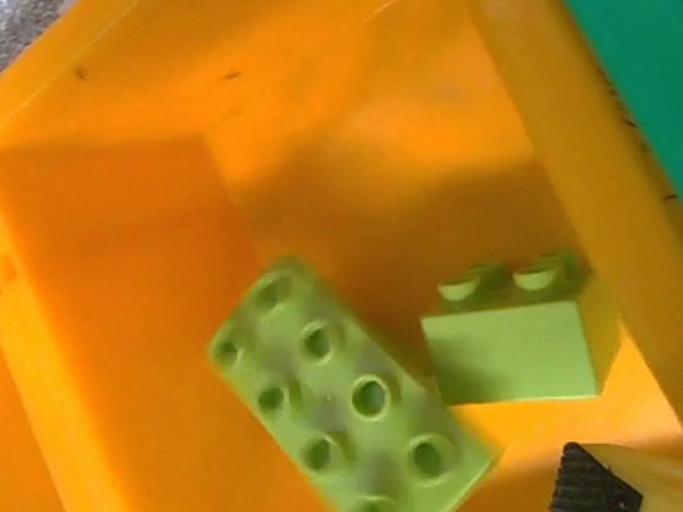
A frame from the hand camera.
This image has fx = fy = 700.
Which direction, right or left, in the image should the eight-stud brick at (351, 414) be carried to place it onto the smaller brick at (520, 326)?
(A) left
(B) right
Answer: (B) right
Suppose an object were set at the exact midpoint of the smaller brick at (520, 326) and the eight-stud brick at (351, 414). Would it show up right of the smaller brick at (520, 326) in the image?
(A) yes
(B) no
Answer: (B) no
If you slide a sheet of paper down over the printed photo from its top edge, which of the eight-stud brick at (351, 414) or the smaller brick at (520, 326) gets hidden first?
(A) the eight-stud brick
(B) the smaller brick
Answer: (B) the smaller brick
